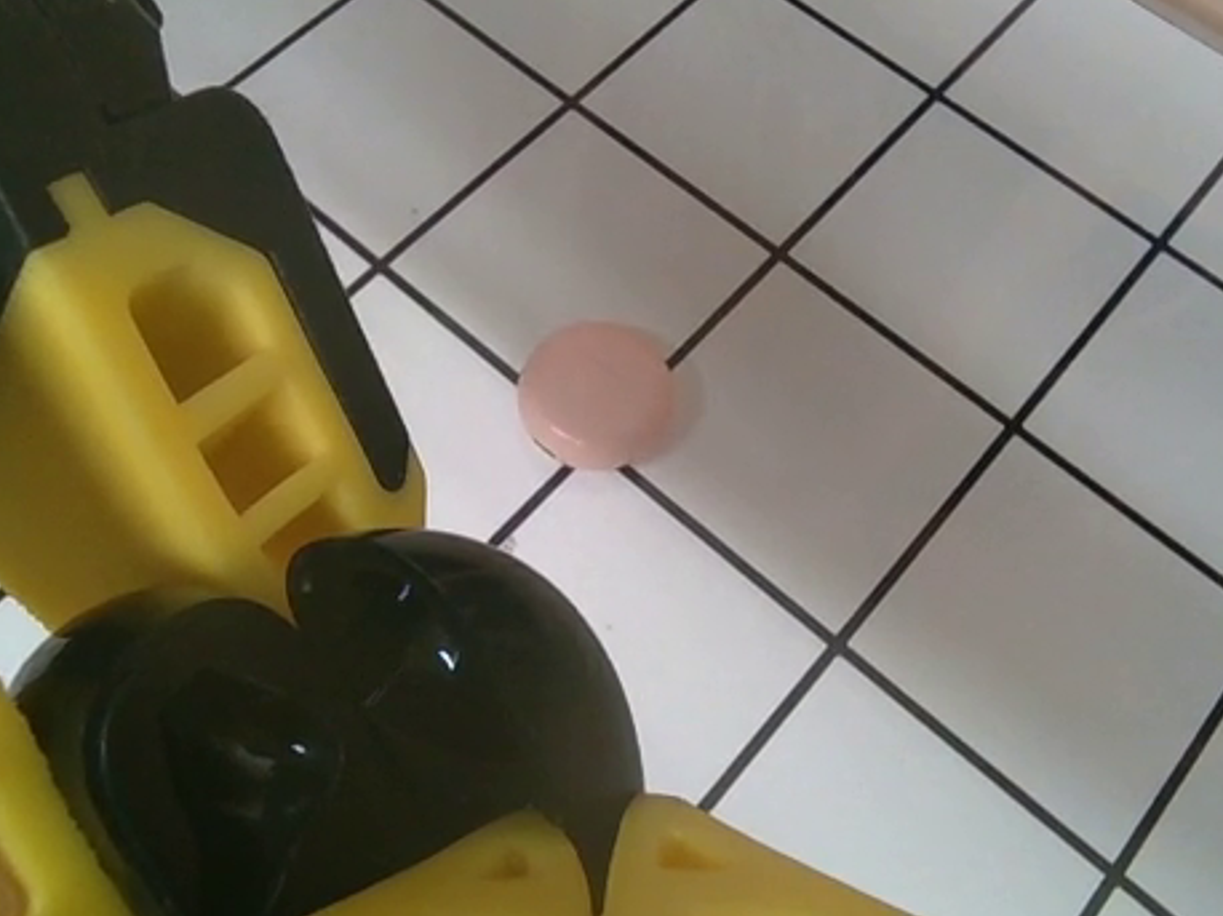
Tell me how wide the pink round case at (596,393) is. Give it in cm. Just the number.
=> 4.9
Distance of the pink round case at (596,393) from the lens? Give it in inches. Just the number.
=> 13.1
